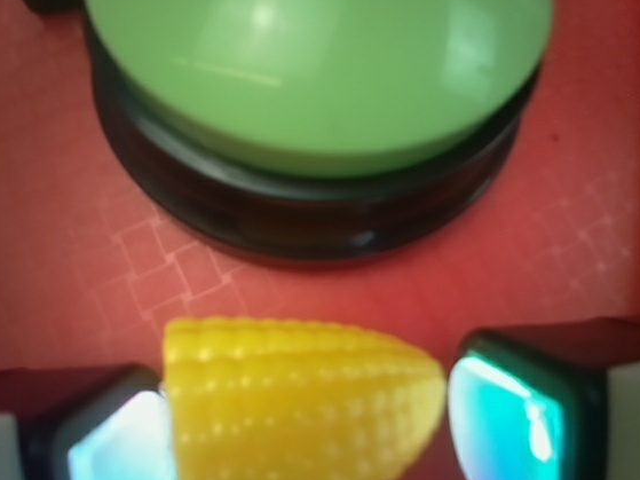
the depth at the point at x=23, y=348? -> 6.7 centimeters from the camera.
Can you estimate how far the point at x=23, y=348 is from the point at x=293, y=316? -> ~5.2 centimeters
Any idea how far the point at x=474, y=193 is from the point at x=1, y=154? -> Close to 9.9 centimeters.
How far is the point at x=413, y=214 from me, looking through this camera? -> Roughly 6.4 centimeters.
